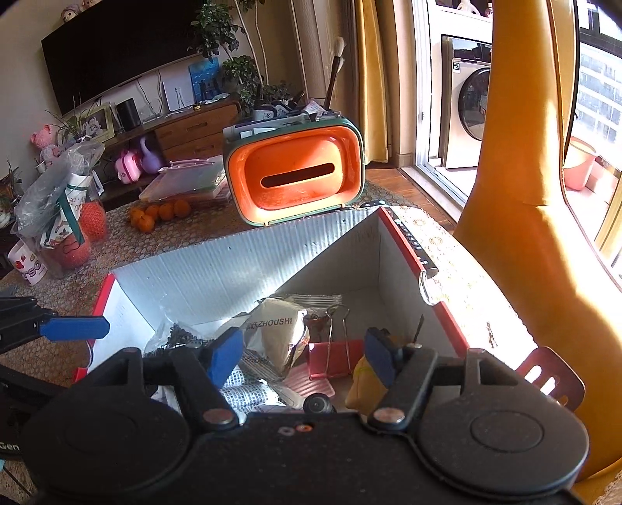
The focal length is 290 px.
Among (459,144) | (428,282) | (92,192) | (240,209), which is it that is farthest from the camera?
(459,144)

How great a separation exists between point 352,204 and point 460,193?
1.144 metres

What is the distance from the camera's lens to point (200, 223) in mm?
489

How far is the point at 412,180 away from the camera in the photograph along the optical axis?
4.722 feet

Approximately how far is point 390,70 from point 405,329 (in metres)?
1.457

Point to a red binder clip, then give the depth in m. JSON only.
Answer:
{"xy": [336, 357], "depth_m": 0.241}

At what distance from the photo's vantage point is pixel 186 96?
1.588 meters

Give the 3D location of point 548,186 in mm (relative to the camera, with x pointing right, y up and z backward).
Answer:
(405, 131, -340)

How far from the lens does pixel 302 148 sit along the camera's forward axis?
35.9cm

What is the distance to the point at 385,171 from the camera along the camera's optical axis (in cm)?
153.2

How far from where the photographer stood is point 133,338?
0.862 feet

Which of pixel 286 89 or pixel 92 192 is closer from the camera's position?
pixel 92 192

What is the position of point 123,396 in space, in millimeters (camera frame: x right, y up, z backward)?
(-44, -32, -55)

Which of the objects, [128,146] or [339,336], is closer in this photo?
[339,336]

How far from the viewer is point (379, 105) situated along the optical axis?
133.9cm

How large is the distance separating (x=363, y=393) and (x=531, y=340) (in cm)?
20.4

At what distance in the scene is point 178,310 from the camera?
0.300 m

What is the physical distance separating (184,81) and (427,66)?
58.67 inches
